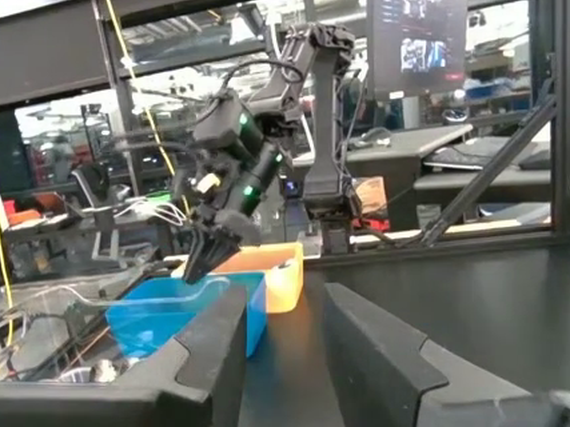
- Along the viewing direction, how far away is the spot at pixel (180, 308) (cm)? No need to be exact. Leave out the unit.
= 48
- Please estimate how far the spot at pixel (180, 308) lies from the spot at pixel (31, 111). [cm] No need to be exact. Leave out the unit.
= 348
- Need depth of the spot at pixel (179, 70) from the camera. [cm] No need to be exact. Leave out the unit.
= 334
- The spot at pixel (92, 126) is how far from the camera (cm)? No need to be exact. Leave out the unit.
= 331
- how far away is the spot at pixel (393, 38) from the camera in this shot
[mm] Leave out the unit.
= 1055
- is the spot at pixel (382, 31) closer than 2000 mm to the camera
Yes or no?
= yes
